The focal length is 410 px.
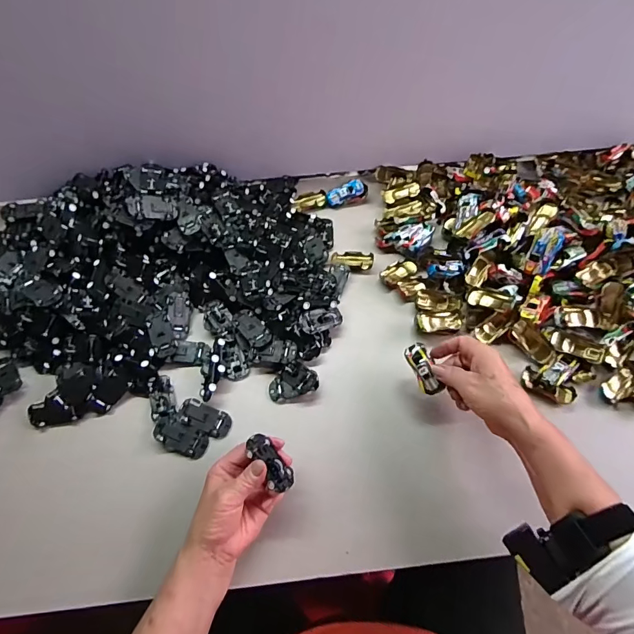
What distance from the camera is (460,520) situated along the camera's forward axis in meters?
0.439

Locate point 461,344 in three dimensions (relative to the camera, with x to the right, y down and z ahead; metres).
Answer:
(0.164, 0.031, 0.457)

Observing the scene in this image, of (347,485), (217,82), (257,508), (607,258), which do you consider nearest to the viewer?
(257,508)

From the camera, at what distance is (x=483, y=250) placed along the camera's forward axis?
570 mm

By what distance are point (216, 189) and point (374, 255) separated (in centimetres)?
26.4

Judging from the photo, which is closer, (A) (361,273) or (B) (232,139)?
(A) (361,273)

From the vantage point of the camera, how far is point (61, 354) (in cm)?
52.2

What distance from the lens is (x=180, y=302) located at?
0.564 metres

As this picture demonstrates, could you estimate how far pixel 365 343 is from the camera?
552 millimetres

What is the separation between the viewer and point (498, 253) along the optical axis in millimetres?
577

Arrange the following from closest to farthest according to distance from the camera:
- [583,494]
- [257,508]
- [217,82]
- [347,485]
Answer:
[583,494]
[257,508]
[347,485]
[217,82]

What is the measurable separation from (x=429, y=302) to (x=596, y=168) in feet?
1.349

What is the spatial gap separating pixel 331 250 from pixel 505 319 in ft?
0.877

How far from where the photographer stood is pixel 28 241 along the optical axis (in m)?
0.556

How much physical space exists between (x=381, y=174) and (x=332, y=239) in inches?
6.34

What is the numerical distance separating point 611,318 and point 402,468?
13.62 inches

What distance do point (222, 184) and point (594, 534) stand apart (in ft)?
2.033

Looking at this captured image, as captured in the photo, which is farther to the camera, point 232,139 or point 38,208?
point 232,139

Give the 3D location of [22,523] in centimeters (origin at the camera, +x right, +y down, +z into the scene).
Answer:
(-34.5, 24.1, 47.2)

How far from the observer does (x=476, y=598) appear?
0.510 metres

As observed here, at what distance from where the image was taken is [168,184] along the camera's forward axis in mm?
574

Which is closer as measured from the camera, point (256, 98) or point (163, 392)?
point (163, 392)

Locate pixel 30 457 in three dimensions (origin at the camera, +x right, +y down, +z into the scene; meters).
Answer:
(-0.352, 0.172, 0.496)
